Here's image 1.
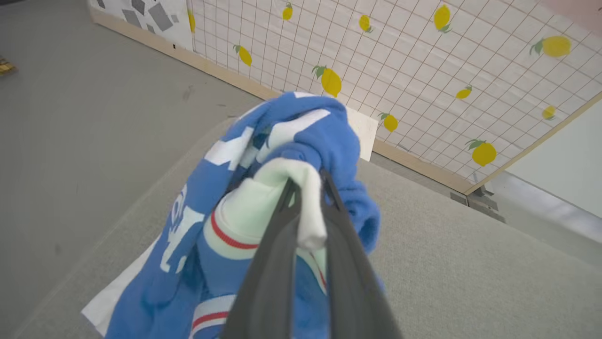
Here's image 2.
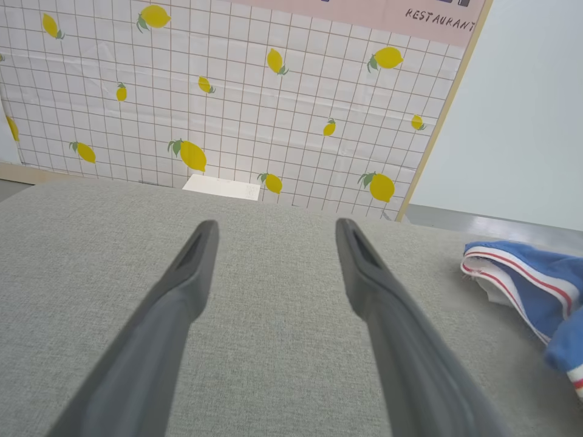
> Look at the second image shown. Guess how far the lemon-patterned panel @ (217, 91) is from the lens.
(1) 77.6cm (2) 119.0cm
1
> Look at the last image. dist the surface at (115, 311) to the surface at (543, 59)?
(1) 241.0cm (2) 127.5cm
2
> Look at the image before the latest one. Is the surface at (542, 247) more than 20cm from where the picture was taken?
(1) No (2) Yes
2
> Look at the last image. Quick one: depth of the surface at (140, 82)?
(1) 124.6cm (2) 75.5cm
2
